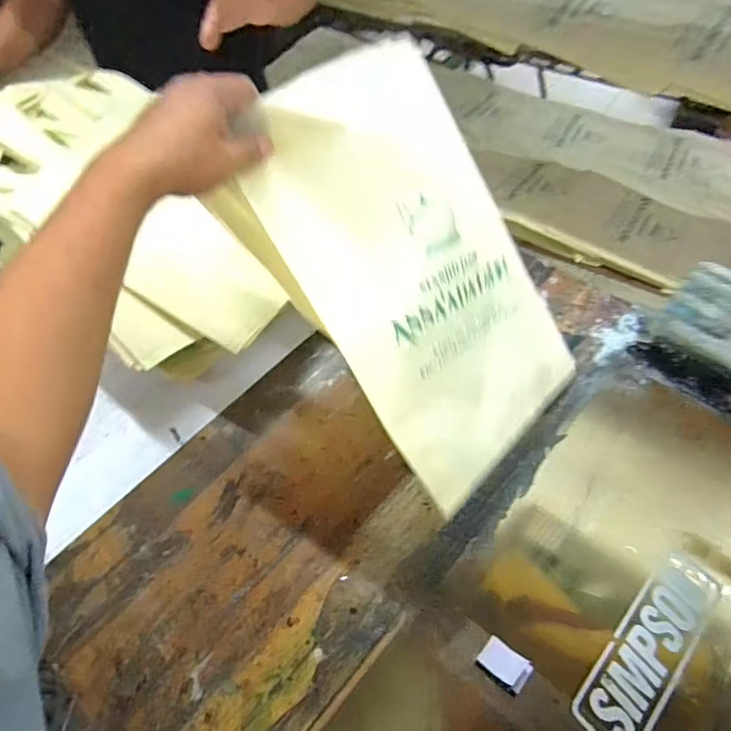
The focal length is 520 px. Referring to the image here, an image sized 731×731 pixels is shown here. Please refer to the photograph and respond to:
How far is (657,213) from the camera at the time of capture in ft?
4.183

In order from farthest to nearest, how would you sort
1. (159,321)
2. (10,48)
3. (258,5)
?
(10,48) > (258,5) > (159,321)

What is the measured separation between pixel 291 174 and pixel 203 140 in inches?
4.25

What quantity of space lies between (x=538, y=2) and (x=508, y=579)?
1.215 metres

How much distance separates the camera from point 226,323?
0.597m

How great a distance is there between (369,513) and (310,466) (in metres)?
0.088

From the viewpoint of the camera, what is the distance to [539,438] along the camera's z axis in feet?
1.949

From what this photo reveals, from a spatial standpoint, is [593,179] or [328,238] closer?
[328,238]

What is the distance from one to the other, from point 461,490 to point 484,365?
0.440 ft

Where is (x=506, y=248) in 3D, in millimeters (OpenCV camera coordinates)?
(156, -127, 585)

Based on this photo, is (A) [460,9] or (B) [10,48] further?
(A) [460,9]

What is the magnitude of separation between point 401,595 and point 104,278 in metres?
0.378

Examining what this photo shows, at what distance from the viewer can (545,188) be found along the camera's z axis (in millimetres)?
1287

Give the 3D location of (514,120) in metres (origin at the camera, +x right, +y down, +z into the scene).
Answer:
(0.427, -0.695, 1.541)

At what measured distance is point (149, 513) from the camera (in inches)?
21.41

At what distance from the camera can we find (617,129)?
153.3 centimetres

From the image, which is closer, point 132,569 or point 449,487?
point 449,487

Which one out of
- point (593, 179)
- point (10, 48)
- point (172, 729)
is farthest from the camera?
point (593, 179)

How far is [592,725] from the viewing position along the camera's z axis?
0.421 m

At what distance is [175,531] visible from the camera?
0.532 metres

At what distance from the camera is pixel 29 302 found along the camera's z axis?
1.022 ft

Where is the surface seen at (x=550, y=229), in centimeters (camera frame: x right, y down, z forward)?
(44.4, -32.1, 127.5)

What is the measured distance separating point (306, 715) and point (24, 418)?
0.339m
